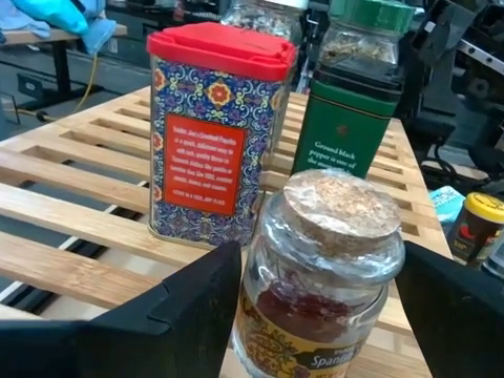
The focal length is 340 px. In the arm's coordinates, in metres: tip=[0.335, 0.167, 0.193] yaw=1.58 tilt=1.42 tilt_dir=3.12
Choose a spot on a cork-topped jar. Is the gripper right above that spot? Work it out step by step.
Cork-topped jar: at (324, 274)
Going straight down, the gripper lands at: (311, 252)
Error right in the image ≈ -0.002 m
Error up in the image ≈ -0.028 m
Image right, in the arm's axes = (cos(yaw), sin(yaw)) = (cos(1.58), sin(1.58)) = (-0.009, 1.000)
Image up, in the arm's axes = (-sin(yaw), cos(yaw)) = (-1.000, -0.009)
Move = error right · image right + error up · image up = -0.002 · (-0.009, 1.000) + (-0.028) · (-1.000, -0.009) = (0.028, -0.002) m
Target = tip + move = (0.335, 0.167) + (0.028, -0.002) = (0.363, 0.165) m
Length of the move = √(0.028² + (-0.002)²) = 0.028 m
Lined up (within 0.02 m)? 0.028 ≥ 0.02, so no
